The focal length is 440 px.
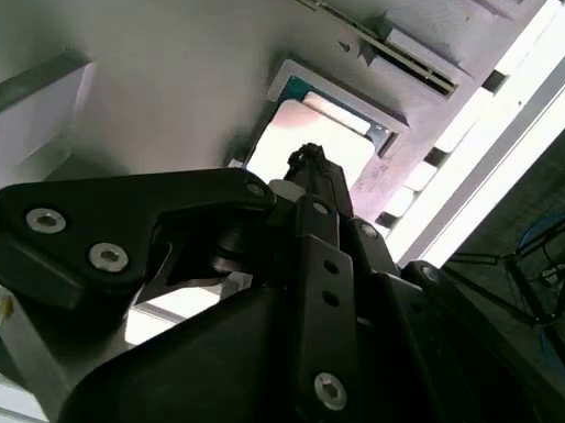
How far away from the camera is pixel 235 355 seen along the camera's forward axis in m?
0.073

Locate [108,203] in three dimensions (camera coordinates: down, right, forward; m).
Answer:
(-0.002, -0.035, 0.087)

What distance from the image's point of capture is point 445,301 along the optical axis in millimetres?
111

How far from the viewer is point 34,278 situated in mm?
70

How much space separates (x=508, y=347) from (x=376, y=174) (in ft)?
0.349

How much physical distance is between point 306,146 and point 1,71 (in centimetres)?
13.5

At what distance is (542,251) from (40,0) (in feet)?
4.255

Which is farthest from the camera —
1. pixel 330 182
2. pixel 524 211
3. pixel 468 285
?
pixel 524 211

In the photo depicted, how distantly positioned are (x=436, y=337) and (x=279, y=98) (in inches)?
4.40

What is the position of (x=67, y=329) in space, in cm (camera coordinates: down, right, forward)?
(2.0, -3.6, 7.3)

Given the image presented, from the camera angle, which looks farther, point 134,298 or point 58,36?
point 58,36

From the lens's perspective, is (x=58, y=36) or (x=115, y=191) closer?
(x=115, y=191)

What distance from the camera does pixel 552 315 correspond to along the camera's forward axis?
2.973ft

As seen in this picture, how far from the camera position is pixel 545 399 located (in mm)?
90

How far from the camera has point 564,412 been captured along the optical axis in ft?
0.294

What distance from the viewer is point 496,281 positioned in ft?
4.049

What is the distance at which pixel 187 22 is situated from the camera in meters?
0.168

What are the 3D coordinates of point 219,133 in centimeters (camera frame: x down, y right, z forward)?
(-3.5, -2.8, 19.3)

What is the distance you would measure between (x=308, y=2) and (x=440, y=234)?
0.449 ft

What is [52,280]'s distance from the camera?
6.9 cm

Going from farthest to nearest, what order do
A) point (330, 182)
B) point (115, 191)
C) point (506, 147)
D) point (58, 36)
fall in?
point (506, 147) → point (58, 36) → point (330, 182) → point (115, 191)

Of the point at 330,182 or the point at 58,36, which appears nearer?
the point at 330,182

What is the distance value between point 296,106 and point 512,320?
4.800 ft
